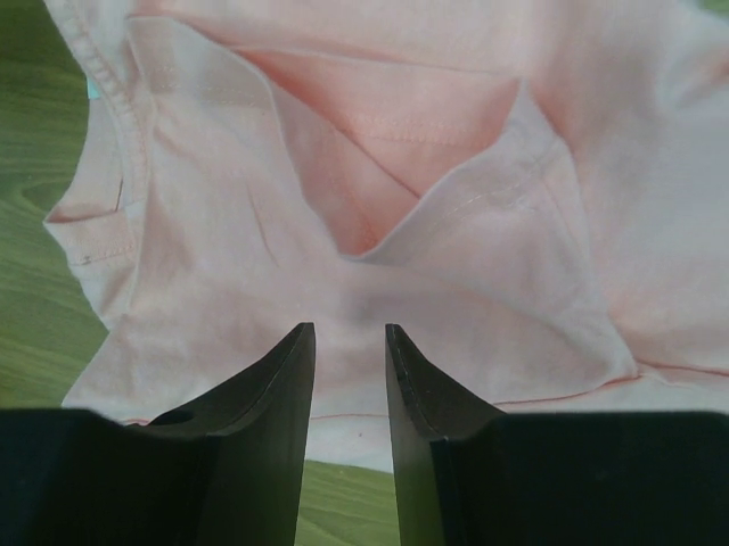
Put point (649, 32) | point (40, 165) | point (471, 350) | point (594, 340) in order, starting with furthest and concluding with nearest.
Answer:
point (40, 165)
point (471, 350)
point (594, 340)
point (649, 32)

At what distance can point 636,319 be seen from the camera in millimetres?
158

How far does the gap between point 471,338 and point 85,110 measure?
0.199 metres

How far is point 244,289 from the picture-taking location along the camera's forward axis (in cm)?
19.8

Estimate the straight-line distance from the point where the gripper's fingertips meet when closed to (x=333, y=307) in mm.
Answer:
45

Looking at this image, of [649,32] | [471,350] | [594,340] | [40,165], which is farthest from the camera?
[40,165]

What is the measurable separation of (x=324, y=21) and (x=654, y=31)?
4.06 inches

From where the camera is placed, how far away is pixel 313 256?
0.189 meters

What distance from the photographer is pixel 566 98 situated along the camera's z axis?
0.144m

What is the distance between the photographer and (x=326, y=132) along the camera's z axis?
0.157 metres

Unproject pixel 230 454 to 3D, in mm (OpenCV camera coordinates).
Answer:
(-19, 24, 60)

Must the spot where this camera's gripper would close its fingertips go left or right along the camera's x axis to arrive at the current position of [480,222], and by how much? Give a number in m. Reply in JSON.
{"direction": "right", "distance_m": 0.045}

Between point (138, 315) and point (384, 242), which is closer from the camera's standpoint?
point (384, 242)

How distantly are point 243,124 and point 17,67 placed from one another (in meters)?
0.120

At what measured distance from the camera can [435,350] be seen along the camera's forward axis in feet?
0.588

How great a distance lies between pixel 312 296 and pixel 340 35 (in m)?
0.102

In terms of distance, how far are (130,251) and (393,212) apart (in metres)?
0.132

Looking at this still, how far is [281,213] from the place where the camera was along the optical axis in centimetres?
18.9

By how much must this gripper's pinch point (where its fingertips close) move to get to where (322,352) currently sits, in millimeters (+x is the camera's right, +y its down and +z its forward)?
(-13, 13, 45)

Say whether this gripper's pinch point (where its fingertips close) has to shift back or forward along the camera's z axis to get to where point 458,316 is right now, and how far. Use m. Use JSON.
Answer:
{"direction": "forward", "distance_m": 0.025}

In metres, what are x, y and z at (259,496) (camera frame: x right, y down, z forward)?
(-0.018, 0.037, 0.075)

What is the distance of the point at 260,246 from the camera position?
19.4cm

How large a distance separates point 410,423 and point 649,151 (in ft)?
0.396

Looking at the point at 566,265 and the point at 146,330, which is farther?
the point at 146,330

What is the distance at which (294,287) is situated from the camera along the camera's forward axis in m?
0.195

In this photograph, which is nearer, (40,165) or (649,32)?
(649,32)

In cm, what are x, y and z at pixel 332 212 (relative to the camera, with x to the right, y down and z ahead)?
(-1.2, -2.3, 15.5)
